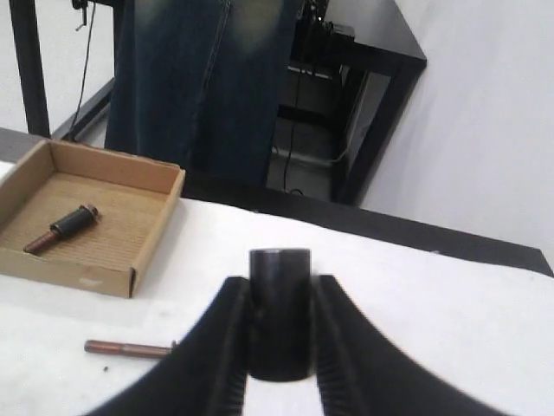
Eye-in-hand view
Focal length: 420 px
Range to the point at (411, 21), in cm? about 141.7 centimeters
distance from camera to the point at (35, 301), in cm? about 35.4 centimeters
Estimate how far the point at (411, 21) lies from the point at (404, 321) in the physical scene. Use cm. about 124.9 centimeters
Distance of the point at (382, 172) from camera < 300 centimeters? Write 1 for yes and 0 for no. 1
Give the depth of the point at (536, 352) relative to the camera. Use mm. about 424 millimeters
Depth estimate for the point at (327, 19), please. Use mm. about 1262 millimeters
